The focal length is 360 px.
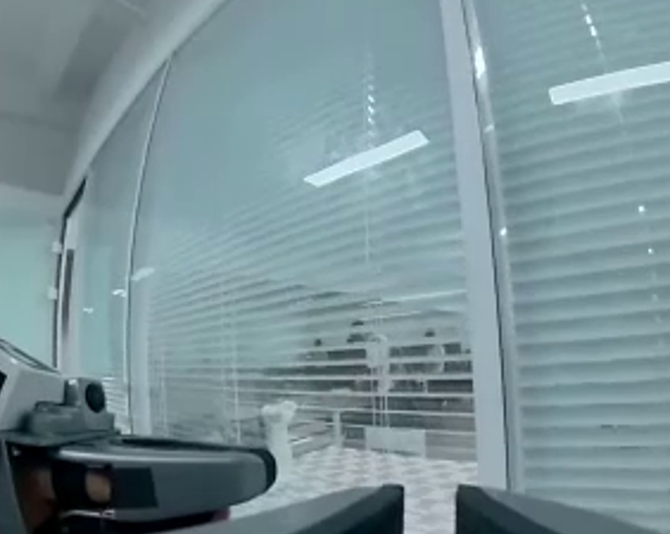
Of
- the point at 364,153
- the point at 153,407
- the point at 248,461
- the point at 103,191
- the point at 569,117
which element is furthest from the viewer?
the point at 103,191

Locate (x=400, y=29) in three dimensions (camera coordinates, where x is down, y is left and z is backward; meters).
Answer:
(-0.389, -0.088, -0.532)

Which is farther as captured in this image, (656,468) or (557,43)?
(557,43)

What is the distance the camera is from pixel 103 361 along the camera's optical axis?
124.7 cm

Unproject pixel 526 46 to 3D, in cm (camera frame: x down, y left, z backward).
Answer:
(-29.6, -22.9, -38.8)

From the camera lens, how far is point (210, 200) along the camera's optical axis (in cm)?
81.9

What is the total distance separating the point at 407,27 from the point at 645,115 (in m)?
0.389

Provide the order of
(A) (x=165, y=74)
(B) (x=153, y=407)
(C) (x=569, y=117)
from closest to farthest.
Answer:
(C) (x=569, y=117)
(B) (x=153, y=407)
(A) (x=165, y=74)

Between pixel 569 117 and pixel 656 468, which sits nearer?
pixel 656 468

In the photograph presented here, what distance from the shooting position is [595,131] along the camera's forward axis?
0.318m

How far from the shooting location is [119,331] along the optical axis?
112.0 cm

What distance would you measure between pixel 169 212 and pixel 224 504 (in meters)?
0.934

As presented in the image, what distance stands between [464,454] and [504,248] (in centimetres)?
24.7

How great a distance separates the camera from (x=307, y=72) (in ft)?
2.194

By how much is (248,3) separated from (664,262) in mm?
1150

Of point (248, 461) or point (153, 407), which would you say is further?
point (153, 407)

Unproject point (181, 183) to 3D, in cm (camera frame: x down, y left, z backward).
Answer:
(-21.7, 40.1, -94.2)

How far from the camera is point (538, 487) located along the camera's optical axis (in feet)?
0.966

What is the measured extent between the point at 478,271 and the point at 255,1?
991mm

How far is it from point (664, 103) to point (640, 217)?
137mm

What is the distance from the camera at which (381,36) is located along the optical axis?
558 mm

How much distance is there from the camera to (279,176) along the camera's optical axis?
661mm

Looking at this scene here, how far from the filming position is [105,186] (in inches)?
59.76
